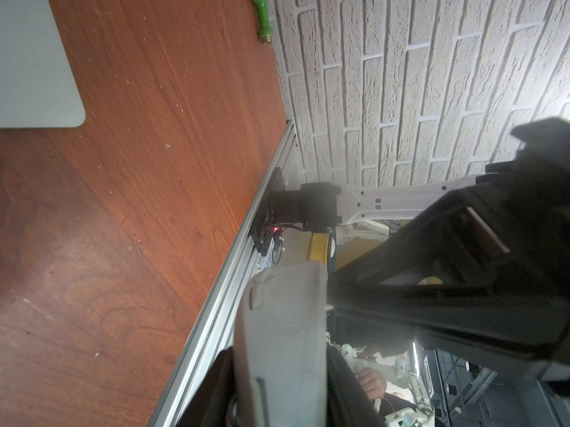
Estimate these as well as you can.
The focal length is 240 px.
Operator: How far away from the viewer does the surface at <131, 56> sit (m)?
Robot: About 0.198 meters.
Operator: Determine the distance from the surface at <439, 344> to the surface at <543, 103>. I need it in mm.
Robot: About 708 millimeters.
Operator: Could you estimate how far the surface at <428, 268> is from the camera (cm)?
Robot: About 13.6 centimeters.
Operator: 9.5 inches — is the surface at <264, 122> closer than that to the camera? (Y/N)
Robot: N.
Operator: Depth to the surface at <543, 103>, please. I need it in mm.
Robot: About 540 millimeters.
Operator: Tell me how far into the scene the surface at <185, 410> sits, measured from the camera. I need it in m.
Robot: About 0.062 meters.
